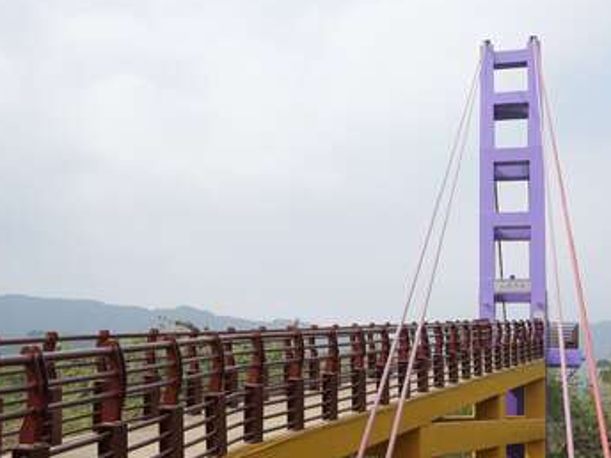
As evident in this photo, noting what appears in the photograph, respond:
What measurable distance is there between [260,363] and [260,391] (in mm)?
345

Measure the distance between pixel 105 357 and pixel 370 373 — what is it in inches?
321

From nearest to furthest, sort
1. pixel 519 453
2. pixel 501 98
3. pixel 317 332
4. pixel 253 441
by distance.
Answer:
pixel 253 441, pixel 317 332, pixel 519 453, pixel 501 98

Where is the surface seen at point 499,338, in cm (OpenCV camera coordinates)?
(565, 318, 2174)

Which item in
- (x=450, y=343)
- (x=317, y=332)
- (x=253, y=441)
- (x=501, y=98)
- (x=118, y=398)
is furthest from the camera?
(x=501, y=98)

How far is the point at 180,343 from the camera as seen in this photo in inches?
295

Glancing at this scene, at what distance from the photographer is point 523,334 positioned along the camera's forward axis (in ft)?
80.8

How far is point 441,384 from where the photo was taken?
1577cm

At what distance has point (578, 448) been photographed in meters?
31.5

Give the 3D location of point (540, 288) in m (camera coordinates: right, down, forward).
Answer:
(8.77, 2.23, 27.95)

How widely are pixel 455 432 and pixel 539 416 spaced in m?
10.3

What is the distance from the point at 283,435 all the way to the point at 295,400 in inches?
23.6

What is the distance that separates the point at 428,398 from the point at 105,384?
8878 mm

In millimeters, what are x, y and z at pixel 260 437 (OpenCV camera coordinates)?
(-552, 2556, 9211)

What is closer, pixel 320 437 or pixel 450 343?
pixel 320 437

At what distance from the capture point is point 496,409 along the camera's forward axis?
19987 millimetres

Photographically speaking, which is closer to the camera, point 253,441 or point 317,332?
point 253,441

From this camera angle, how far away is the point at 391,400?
45.8 feet

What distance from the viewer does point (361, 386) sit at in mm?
12515

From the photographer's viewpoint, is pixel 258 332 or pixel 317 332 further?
pixel 317 332

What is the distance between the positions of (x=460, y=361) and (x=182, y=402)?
37.2 feet

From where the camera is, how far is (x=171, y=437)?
727cm

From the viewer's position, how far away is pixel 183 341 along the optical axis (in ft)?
25.0
